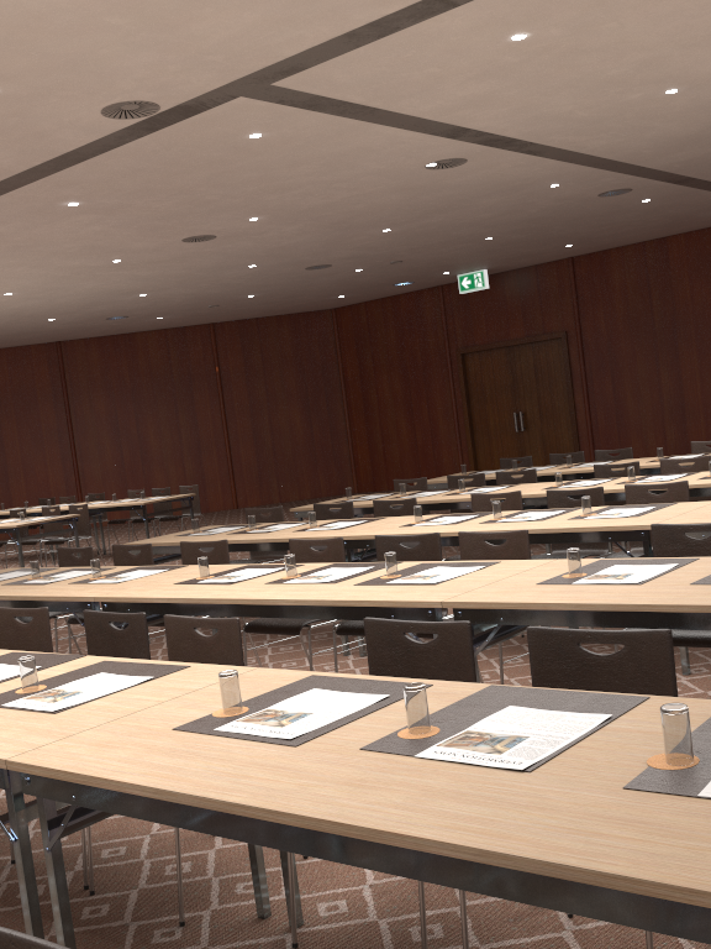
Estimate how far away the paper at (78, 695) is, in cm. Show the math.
Endpoints: (3, 706), (152, 676)
True size: about 49.2 cm
Size in the image = sqrt((152 - 3)^2 + (706 - 676)^2) = 152 px
Focal length: about 1090 px
Depth = focal length * true size / size in the image = 1090 * 49.2 / 152 = 352.8 cm
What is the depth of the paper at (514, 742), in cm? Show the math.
Endpoints: (417, 755), (611, 715)
True size: about 45.2 cm
Size in the image = sqrt((611 - 417)^2 + (755 - 715)^2) = 198 px
Depth = focal length * true size / size in the image = 1090 * 45.2 / 198 = 248.8 cm
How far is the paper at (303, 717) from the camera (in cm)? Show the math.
Endpoints: (216, 728), (389, 695)
True size: about 47.3 cm
Size in the image = sqrt((389 - 216)^2 + (728 - 695)^2) = 176 px
Depth = focal length * true size / size in the image = 1090 * 47.3 / 176 = 292.9 cm
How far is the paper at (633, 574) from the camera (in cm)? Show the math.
Endpoints: (574, 583), (678, 564)
True size: about 42.8 cm
Size in the image = sqrt((678 - 574)^2 + (583 - 564)^2) = 106 px
Depth = focal length * true size / size in the image = 1090 * 42.8 / 106 = 440.1 cm
